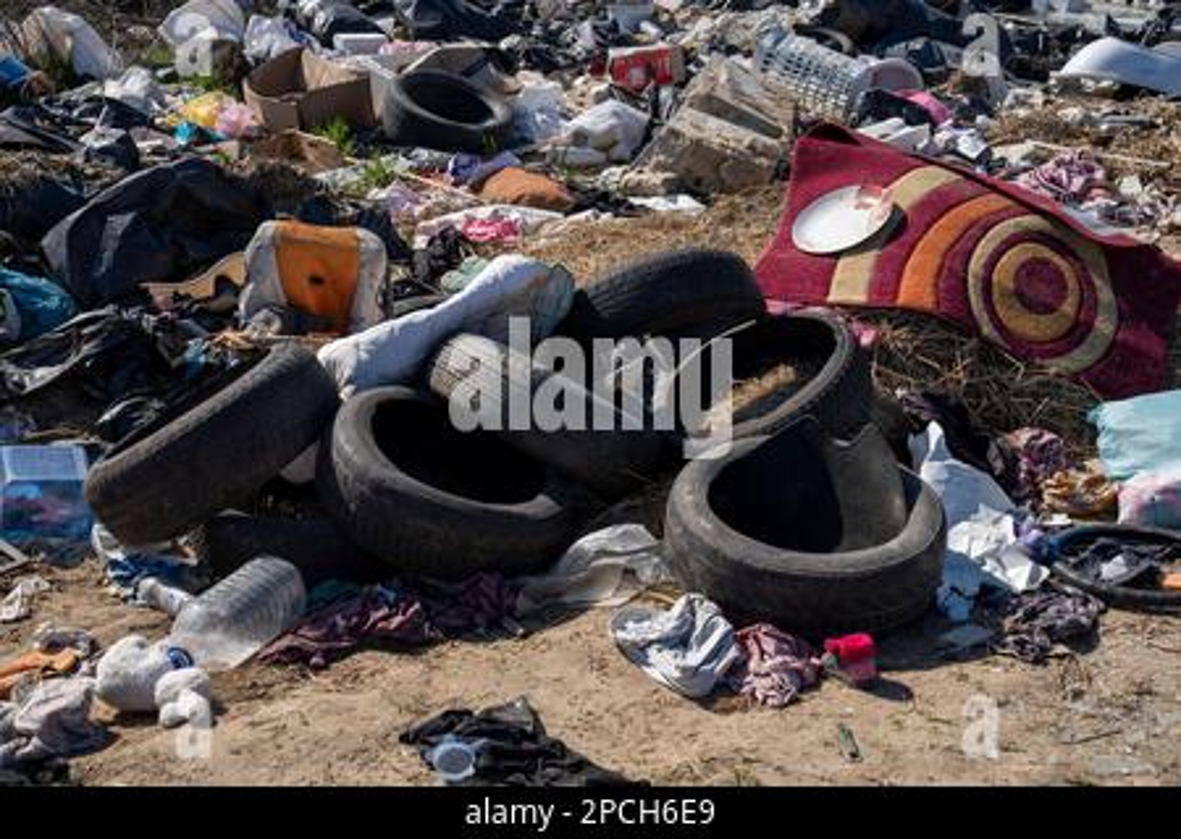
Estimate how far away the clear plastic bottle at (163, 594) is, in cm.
491.8
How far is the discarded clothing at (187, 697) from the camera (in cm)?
415.6
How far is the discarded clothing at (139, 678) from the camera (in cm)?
422.7
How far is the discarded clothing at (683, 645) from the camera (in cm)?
435.9
